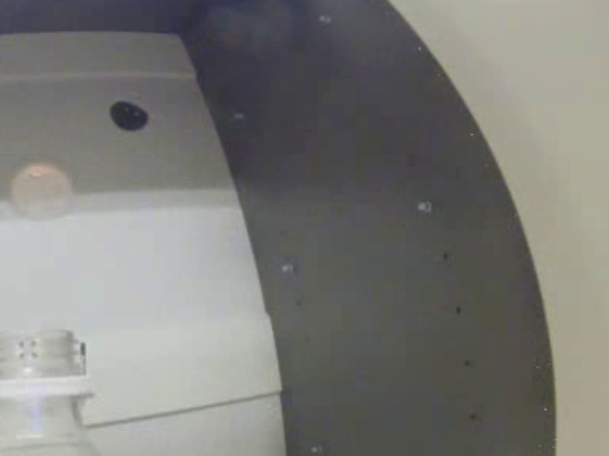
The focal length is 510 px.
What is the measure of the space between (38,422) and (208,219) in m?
0.41

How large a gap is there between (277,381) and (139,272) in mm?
174

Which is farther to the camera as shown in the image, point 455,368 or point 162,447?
point 162,447

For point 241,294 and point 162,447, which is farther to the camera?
point 241,294

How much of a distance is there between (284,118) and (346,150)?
87 mm

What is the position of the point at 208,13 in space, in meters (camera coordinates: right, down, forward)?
(-0.068, -0.266, 0.509)

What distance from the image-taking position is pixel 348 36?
34.3 cm

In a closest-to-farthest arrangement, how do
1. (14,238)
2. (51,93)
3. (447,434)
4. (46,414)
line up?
(46,414) < (447,434) < (14,238) < (51,93)

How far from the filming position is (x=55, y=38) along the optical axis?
499 millimetres

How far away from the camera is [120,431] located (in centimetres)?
35.9

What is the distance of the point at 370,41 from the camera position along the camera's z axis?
326mm

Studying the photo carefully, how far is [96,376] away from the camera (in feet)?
1.20

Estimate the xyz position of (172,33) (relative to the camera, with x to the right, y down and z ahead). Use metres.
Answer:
(-0.129, -0.280, 0.588)

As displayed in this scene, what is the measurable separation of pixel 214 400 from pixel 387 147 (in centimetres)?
28.1

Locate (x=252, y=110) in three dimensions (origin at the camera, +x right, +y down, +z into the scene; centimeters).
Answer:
(-3.9, -12.4, 47.4)

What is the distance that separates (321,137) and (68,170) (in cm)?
23.3

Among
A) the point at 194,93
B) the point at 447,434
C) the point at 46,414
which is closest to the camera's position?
the point at 46,414

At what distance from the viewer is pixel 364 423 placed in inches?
14.07

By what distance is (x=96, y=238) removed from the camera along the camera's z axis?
1.364 feet

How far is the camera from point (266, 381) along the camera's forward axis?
454 millimetres

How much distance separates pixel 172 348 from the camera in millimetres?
413

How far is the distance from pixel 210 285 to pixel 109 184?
0.14 m

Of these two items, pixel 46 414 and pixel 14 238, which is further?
pixel 14 238
